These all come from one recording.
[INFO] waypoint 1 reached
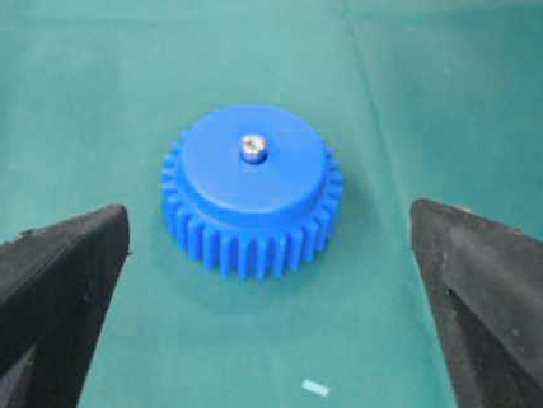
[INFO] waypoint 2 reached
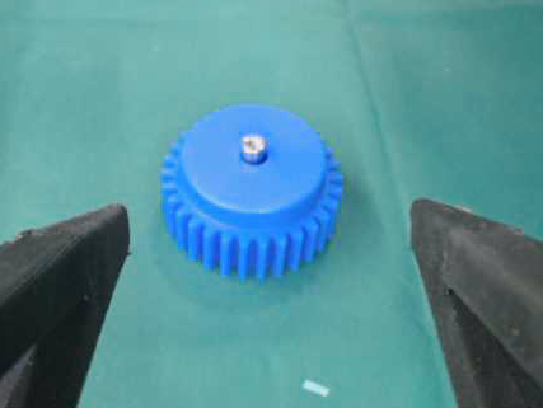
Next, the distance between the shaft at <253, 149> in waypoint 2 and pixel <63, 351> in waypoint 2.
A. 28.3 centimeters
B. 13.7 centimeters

A

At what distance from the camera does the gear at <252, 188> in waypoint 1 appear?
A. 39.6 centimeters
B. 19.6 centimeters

A

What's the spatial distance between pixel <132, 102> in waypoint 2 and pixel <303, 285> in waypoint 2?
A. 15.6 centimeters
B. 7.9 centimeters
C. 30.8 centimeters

A

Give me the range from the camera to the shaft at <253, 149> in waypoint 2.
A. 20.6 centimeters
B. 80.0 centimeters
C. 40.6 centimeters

C

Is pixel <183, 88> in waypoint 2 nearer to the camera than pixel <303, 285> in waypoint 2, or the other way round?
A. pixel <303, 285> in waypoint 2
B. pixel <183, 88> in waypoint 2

A

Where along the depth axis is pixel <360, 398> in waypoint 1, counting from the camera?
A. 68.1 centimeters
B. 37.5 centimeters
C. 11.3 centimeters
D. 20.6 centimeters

B

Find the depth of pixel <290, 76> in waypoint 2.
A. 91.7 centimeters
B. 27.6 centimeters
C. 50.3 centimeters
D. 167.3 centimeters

C

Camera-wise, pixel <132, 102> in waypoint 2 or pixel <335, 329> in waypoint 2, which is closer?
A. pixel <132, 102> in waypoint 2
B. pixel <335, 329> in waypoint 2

B

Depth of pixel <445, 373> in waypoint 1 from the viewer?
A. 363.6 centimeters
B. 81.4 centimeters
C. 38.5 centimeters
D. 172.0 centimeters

C

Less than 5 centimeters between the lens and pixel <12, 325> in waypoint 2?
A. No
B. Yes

A

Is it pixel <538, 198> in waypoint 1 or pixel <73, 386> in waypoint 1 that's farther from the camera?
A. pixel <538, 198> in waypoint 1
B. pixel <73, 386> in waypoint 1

A

